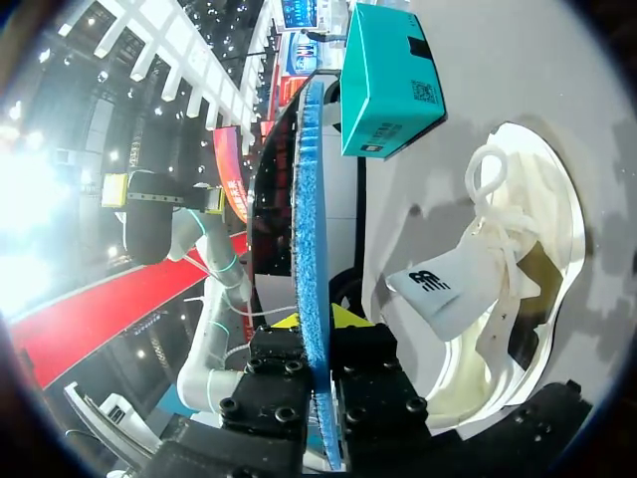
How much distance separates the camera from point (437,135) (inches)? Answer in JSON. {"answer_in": 12.5}
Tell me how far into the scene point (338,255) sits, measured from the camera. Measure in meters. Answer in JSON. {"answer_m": 2.591}
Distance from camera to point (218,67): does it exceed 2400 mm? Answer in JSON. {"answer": true}
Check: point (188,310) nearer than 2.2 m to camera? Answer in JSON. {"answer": false}
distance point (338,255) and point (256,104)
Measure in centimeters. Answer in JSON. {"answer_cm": 552.8}
